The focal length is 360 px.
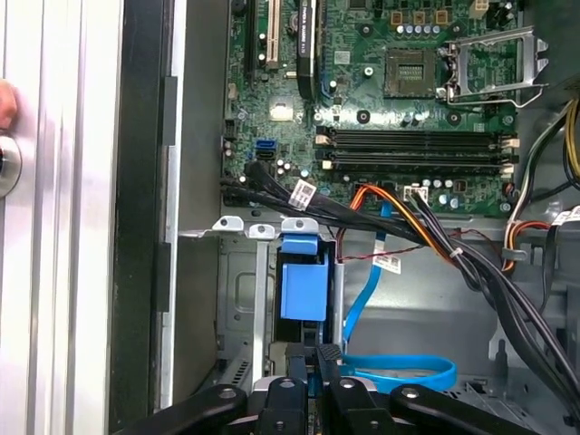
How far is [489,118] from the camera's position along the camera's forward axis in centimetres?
29.5

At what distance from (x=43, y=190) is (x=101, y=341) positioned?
0.158m

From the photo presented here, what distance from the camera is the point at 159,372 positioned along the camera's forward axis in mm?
163

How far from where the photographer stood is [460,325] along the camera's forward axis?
314 mm

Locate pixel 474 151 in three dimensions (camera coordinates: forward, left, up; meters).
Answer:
(0.292, -0.153, 0.057)

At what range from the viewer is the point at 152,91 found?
0.519ft

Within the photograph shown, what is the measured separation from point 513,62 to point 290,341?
0.291 meters

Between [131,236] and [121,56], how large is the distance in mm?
80

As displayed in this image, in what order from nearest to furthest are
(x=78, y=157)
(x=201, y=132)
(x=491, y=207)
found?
(x=201, y=132)
(x=491, y=207)
(x=78, y=157)

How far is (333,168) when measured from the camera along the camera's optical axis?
29.8 centimetres

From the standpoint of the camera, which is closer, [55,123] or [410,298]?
[410,298]

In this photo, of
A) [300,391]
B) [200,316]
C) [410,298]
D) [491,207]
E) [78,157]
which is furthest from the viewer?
[78,157]

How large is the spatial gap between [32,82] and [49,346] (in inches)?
10.28

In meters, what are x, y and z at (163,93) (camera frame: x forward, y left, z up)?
(0.161, 0.056, 0.058)

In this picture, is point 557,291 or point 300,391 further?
point 557,291

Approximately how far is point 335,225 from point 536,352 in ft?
0.441

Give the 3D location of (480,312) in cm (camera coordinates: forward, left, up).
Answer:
(31.3, -16.9, -7.9)

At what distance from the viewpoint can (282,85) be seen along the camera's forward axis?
12.28 inches

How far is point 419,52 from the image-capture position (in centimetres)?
30.0

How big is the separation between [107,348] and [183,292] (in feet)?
0.569

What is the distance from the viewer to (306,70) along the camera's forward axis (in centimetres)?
24.2

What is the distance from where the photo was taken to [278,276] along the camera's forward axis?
172 mm

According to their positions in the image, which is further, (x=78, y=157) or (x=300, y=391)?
(x=78, y=157)
